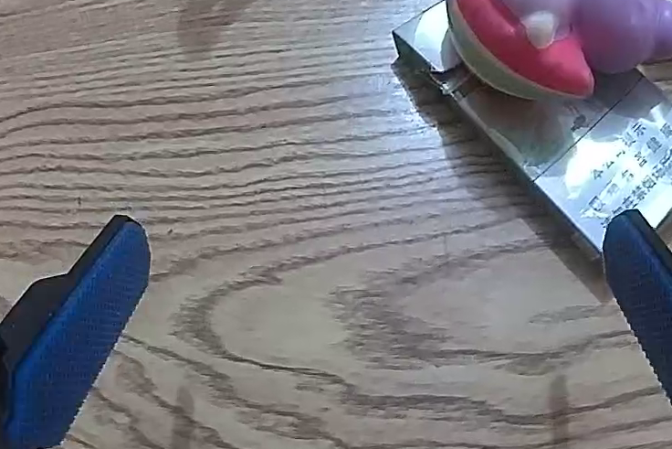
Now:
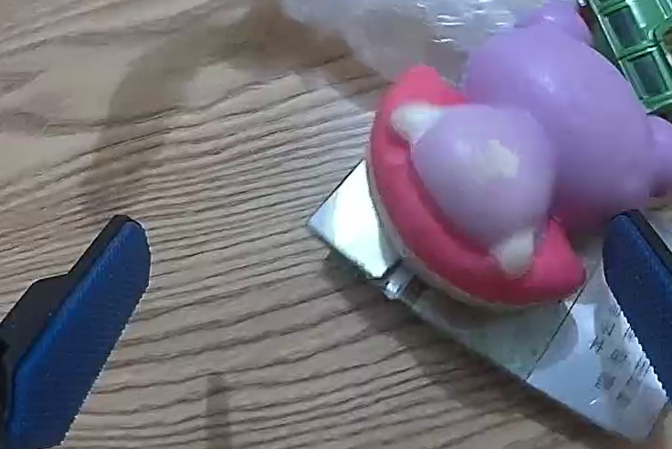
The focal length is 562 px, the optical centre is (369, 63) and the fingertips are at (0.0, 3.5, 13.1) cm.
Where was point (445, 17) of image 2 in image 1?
out of view
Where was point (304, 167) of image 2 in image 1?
out of view
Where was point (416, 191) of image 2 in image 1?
out of view
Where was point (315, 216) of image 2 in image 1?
[398, 29]
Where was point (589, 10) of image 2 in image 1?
out of view
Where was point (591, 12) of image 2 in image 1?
out of view
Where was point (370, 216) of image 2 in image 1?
[447, 30]
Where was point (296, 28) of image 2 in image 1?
out of view
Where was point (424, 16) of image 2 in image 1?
out of view
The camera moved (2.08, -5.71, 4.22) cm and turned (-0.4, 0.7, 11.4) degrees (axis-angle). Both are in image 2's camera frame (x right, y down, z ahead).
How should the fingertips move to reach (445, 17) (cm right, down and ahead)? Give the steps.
Same point in image 1: out of view, so can't triangulate
Depth by eye ≈ 16.1 cm
Right of the camera = (x - centre x) × depth / focal length = (445 - 369) × 16.1 / 562 = 2.2 cm
Down from the camera = (y - centre y) × depth / focal length = (17 - 63) × 16.1 / 562 = -1.3 cm
Offset = (right, down, depth) - fingertips = (2.2, -1.3, 16.1) - (0.0, 3.5, 13.1) = (2.2, -4.8, 3.0) cm
Between the fingers? no
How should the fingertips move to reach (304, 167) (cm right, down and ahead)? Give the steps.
Same point in image 1: out of view, so can't triangulate
Depth by eye ≈ 16.5 cm
Right of the camera = (x - centre x) × depth / focal length = (304 - 369) × 16.5 / 562 = -1.9 cm
Down from the camera = (y - centre y) × depth / focal length = (167 - 63) × 16.5 / 562 = 3.1 cm
Offset = (right, down, depth) - fingertips = (-1.9, 3.1, 16.5) - (0.0, 3.5, 13.1) = (-1.9, -0.4, 3.4) cm
Between the fingers? no
